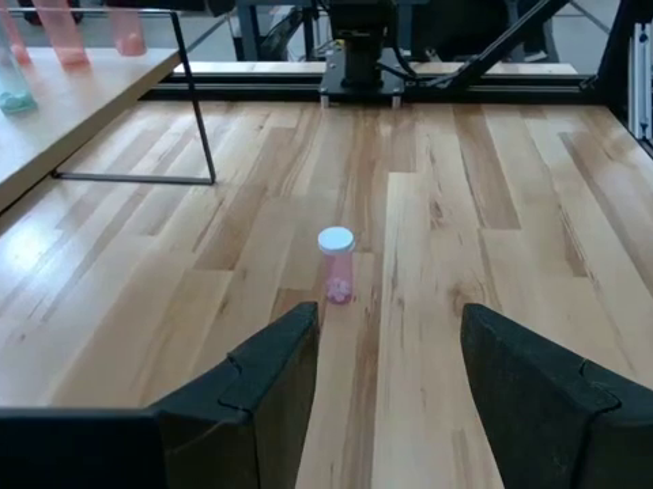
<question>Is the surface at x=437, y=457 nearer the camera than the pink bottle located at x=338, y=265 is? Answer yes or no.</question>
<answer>Yes.</answer>
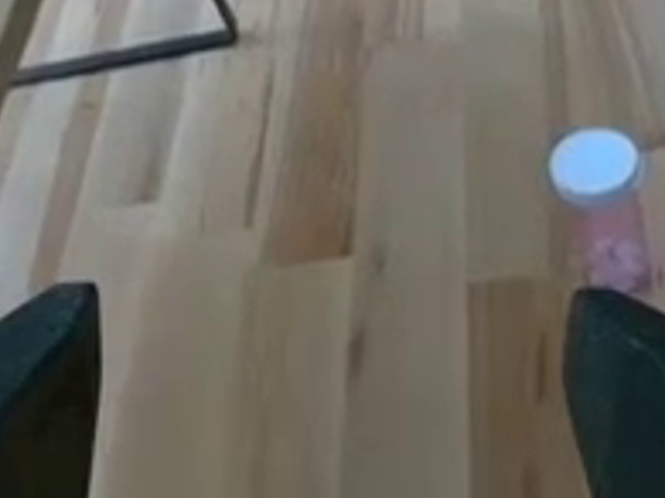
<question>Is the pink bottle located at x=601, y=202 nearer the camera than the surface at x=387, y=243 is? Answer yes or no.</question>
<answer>Yes.</answer>
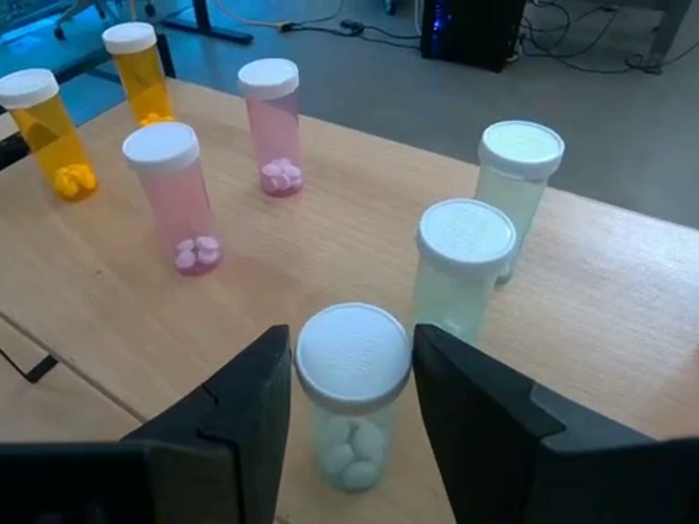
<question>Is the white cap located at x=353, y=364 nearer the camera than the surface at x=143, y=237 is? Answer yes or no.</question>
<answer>Yes.</answer>
